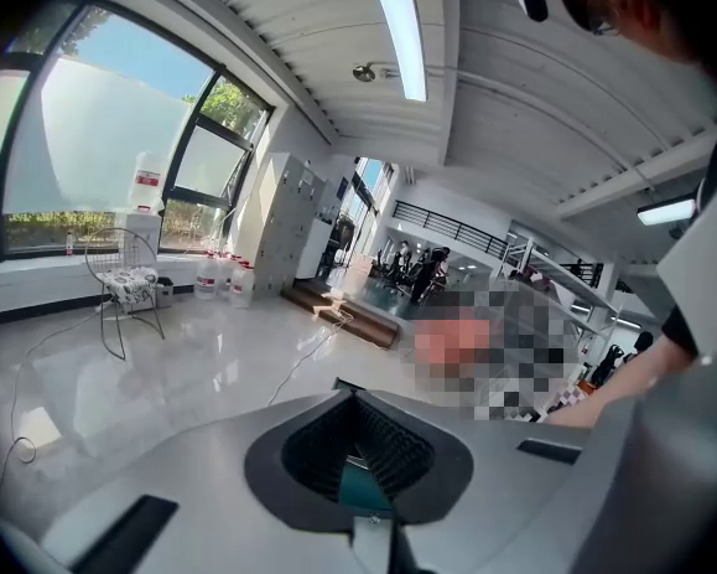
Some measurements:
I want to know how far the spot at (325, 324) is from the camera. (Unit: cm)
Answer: 238 centimeters
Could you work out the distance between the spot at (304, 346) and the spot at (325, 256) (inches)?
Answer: 111 inches
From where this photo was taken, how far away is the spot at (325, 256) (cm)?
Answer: 423 centimeters
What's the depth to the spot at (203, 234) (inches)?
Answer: 76 inches
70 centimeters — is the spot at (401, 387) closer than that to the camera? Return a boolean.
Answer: False
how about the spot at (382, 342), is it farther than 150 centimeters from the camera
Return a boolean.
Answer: True
